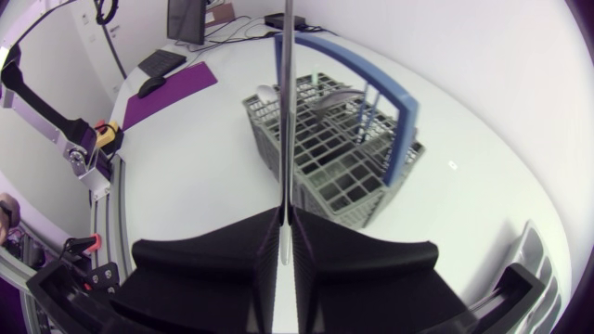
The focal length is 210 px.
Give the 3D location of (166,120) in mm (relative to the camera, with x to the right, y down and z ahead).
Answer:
(-333, -99, 503)

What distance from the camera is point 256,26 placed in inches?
39.79

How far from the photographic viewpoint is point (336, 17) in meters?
0.75

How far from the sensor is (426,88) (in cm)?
50.6

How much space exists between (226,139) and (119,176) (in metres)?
0.27

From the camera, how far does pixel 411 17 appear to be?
0.47m

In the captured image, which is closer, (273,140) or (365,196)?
(365,196)

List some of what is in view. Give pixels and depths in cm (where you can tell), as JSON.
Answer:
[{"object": "basket", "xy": [335, 159], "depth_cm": 21.2}, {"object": "knife", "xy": [289, 110]}]

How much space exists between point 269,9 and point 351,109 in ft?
4.38

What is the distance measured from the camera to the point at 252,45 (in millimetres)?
787

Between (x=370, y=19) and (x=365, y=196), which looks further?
(x=370, y=19)

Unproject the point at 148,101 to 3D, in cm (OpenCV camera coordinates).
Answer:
(-48.1, -18.8, 59.1)

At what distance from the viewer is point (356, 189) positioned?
191 millimetres

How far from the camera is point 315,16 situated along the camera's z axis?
2.826 feet

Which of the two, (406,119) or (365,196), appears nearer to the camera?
(406,119)

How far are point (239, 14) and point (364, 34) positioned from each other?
155.0cm

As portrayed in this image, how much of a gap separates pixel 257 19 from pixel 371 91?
3.461 ft

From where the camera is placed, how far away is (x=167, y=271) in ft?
0.12
